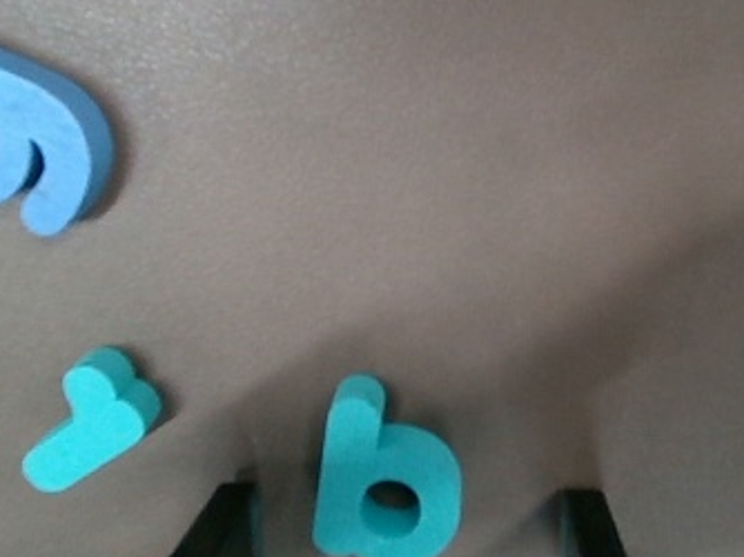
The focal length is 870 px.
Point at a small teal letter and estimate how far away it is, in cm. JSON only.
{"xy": [368, 453], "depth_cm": 14.2}
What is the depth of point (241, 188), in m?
0.138
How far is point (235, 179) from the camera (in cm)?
13.7
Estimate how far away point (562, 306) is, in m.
0.141
